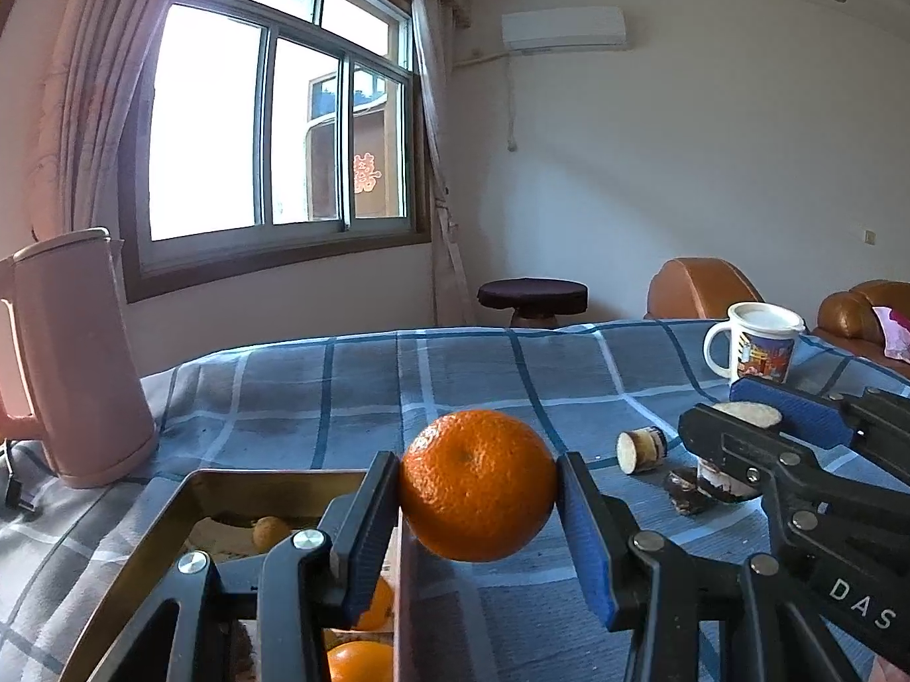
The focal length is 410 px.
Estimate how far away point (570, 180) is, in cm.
235.0
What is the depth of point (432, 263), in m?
2.51
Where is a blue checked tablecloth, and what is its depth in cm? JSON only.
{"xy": [405, 377], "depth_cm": 41.7}
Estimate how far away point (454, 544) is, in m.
0.10
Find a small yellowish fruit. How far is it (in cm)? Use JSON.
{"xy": [270, 531], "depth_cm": 20.1}
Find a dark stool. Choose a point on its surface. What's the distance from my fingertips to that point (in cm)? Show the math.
Where the fingertips would meet: at (473, 462), depth ≈ 13.1 cm
Dark stool: at (532, 297), depth ≈ 211.2 cm
Forward = object depth - fingertip depth = 211.2 - 13.1 = 198.1 cm
Right of the fingertips ≈ 30.4 cm
Down from the fingertips ≈ -34.1 cm
Distance = √(forward² + right² + down²) = √(198.1² + 30.4² + (-34.1)²) = 203.3 cm
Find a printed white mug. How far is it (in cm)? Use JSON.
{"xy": [759, 350], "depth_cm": 37.1}
